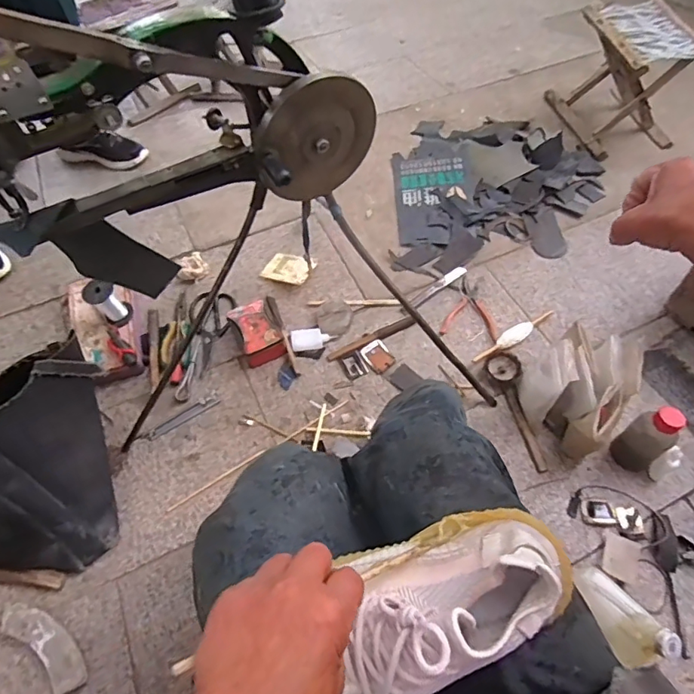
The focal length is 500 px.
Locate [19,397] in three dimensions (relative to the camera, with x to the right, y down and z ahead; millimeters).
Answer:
(-478, 71, 734)

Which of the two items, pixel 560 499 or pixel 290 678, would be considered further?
pixel 560 499

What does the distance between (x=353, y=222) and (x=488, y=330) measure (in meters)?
0.397

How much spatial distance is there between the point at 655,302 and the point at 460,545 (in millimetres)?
904

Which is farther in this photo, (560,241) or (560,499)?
(560,241)

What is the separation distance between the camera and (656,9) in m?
1.174

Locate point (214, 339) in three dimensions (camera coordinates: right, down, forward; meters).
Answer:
(-0.274, -0.019, 1.037)

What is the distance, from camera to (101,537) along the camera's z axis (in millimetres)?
833

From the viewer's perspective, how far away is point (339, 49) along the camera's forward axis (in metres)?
1.588

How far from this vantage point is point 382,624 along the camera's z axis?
346 mm

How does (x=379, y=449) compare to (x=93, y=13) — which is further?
(x=93, y=13)

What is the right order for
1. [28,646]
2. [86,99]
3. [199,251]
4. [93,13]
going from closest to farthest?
[86,99], [28,646], [199,251], [93,13]

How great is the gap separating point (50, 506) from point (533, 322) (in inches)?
36.77

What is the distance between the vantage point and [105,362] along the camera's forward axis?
0.972 m

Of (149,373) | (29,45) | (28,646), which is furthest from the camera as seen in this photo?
(149,373)

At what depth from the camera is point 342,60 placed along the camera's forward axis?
1.553 m

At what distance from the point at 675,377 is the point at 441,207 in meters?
0.602

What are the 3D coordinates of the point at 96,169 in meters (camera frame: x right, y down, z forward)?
(-0.676, -0.484, 1.325)

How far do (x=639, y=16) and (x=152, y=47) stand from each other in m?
1.272

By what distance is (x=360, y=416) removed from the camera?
94.6 centimetres

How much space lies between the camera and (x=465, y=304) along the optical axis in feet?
3.506

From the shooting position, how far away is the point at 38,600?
807 mm

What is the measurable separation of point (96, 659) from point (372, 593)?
61.9 cm
